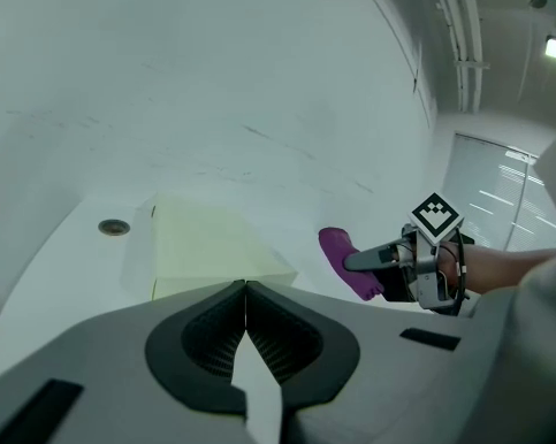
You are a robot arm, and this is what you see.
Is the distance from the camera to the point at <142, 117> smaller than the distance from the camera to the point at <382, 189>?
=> yes
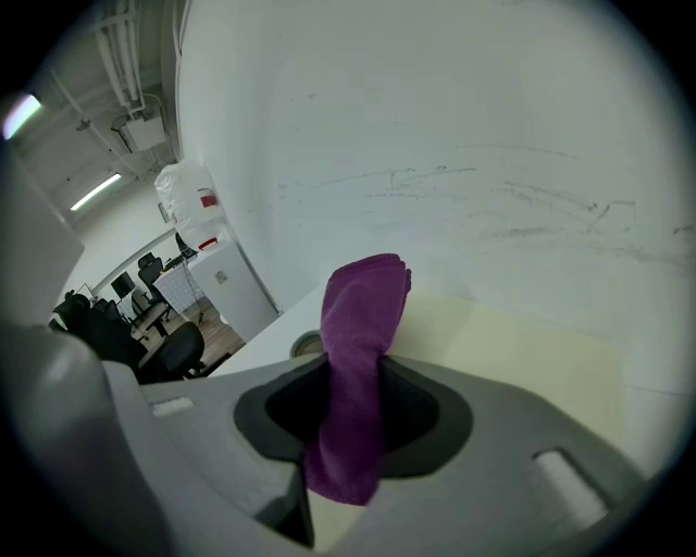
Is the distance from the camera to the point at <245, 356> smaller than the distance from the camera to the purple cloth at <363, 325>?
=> no
